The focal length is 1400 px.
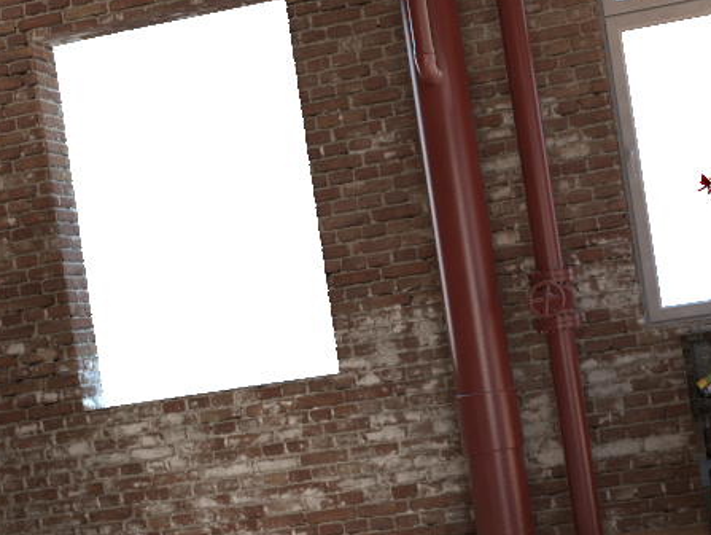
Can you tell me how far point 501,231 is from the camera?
6275mm

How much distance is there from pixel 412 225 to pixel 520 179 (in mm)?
537

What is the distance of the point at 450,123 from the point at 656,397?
150 centimetres

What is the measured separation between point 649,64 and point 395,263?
145 cm

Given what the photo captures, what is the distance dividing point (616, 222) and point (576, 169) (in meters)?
0.29

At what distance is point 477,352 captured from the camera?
235 inches

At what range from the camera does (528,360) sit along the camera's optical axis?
6.23 m

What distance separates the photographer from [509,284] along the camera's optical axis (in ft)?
20.5

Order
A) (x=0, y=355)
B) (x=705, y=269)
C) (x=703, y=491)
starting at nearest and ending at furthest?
(x=703, y=491)
(x=705, y=269)
(x=0, y=355)

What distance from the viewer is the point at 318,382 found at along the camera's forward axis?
6503mm

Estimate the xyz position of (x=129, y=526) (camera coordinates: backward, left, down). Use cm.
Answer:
(-676, 107, 123)

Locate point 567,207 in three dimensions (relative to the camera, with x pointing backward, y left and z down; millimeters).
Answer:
(-6193, -941, -265)

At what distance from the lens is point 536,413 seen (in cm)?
622

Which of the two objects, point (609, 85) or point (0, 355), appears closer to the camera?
point (609, 85)

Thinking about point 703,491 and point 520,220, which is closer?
point 703,491

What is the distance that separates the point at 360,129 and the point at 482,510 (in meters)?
1.82

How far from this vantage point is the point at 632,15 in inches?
244

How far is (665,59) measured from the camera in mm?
6165

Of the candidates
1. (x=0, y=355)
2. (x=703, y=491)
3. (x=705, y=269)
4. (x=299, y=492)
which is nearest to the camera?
(x=703, y=491)

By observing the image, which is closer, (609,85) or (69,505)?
(609,85)

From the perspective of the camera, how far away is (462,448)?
249 inches

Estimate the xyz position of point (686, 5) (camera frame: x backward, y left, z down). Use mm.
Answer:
(-6120, -1453, -1153)

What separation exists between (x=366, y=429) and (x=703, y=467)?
157 centimetres
